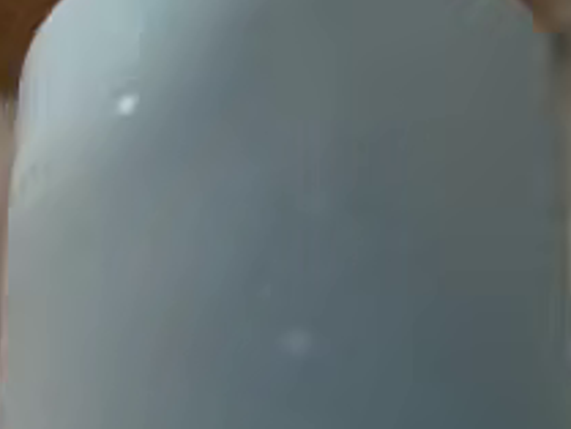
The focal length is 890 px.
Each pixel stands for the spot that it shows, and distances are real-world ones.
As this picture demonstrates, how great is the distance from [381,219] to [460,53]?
2.2 centimetres

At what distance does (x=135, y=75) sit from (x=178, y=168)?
13mm

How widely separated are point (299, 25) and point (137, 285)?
1.22 inches

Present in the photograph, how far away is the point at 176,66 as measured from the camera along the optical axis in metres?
0.092

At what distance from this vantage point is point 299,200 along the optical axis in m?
0.085

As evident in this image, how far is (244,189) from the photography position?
85 millimetres

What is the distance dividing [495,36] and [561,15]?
0.339 metres

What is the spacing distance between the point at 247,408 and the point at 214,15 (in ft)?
0.133

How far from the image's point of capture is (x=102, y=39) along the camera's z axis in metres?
0.099

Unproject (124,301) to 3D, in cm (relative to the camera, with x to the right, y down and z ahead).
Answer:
(-1.6, 0.8, 8.5)

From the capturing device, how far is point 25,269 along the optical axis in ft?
0.316

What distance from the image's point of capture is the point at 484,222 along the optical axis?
3.57 inches

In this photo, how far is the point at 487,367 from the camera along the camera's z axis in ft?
0.282

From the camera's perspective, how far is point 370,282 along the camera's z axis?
8.3 centimetres

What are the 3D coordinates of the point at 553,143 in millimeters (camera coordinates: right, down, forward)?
(31, -8, 104)

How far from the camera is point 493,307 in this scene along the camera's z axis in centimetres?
8.9

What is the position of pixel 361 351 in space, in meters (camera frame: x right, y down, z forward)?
(0.007, 0.013, 0.081)
